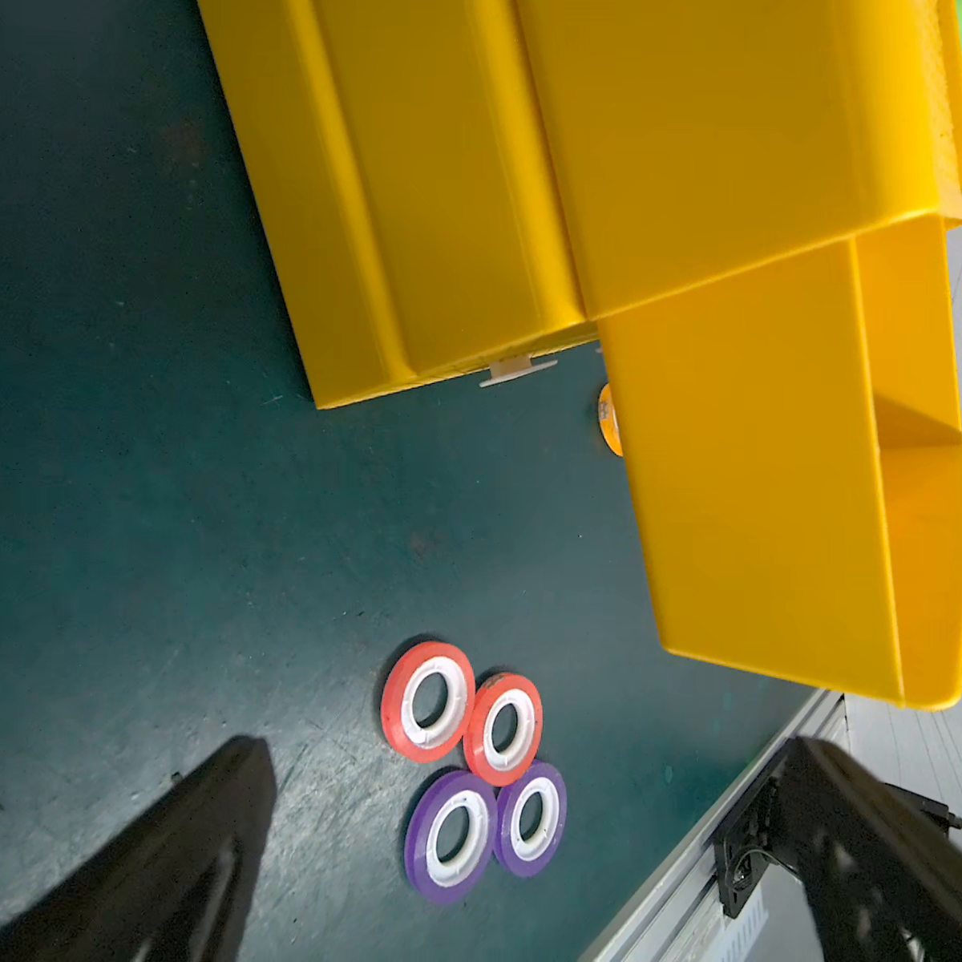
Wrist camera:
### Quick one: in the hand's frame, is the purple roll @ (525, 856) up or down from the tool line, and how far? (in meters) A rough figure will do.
You'd move 0.23 meters down.

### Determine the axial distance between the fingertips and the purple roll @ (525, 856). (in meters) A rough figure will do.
Looks like 0.11 meters.

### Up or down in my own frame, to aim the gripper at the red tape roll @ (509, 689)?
Move down.

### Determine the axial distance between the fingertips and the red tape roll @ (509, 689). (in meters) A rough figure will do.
Looks like 0.15 meters.

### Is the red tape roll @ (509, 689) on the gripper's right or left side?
The red tape roll @ (509, 689)? left.

